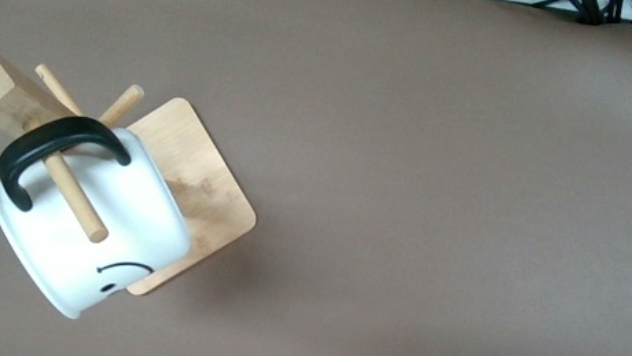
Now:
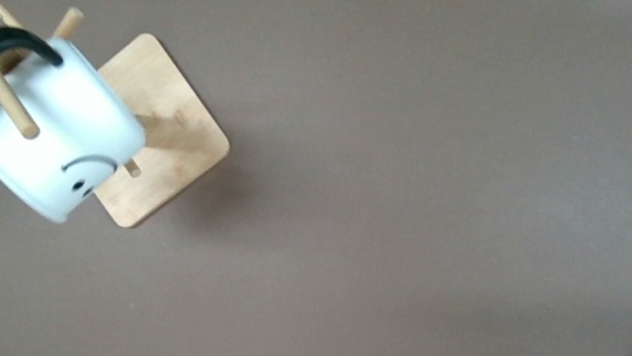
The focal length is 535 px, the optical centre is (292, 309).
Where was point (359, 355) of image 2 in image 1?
out of view
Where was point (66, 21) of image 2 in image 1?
[125, 99]
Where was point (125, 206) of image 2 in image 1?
hidden
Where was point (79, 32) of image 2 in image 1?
[107, 87]
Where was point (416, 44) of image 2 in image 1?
[454, 138]
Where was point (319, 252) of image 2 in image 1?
[340, 337]
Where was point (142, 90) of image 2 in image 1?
[169, 154]
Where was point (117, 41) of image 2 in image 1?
[147, 102]
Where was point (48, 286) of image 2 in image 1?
[44, 349]
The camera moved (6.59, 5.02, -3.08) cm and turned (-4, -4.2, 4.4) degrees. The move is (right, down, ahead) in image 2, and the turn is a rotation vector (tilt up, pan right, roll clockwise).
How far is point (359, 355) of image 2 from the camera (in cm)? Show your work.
Match in image 1: out of view, so can't triangulate
Estimated depth ≈ 62.8 cm
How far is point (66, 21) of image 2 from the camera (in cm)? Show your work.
Match in image 1: (125, 99)
Lens distortion: small
Without the rotation = (125, 99) rotated by (4, 4.2, -4.4) degrees = (146, 72)
Parallax in x = 146 - 66 = 80 px
Pixels from centre = 146 - 292 = -146 px
Depth = (focal length · move right - pixels from centre · move ahead) / parallax = (535 · 6.59 - (-146) · (-3.08)) / 80 = (3525.65 - 449.68) / 80 = 3075.97 / 80 = 38.4 cm
